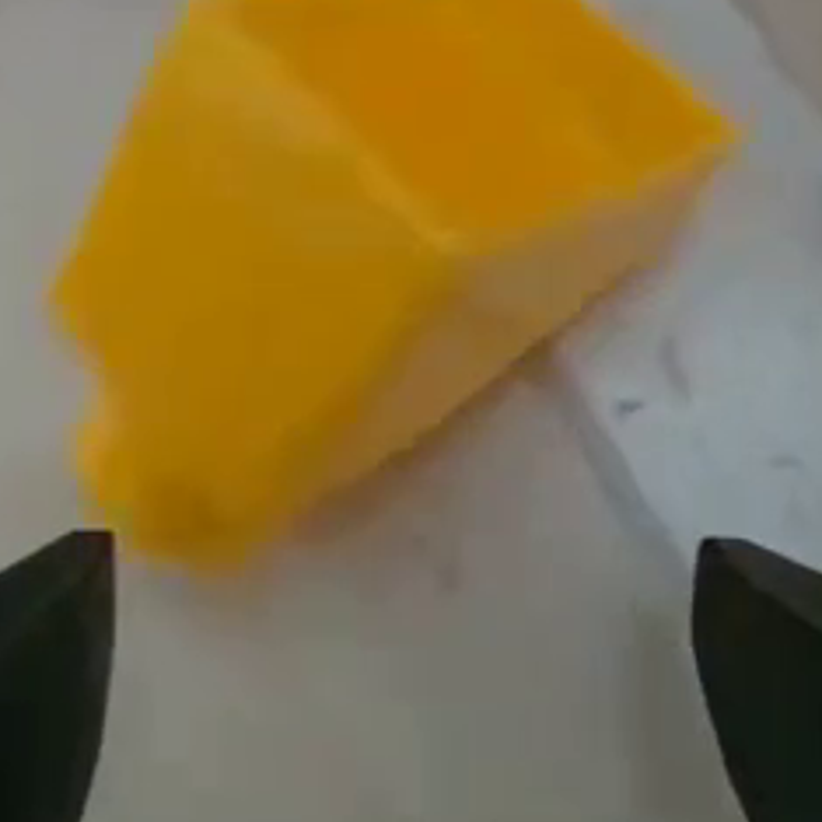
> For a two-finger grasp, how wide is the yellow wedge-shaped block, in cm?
approx. 4.8cm
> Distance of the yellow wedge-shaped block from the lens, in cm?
approx. 9.8cm
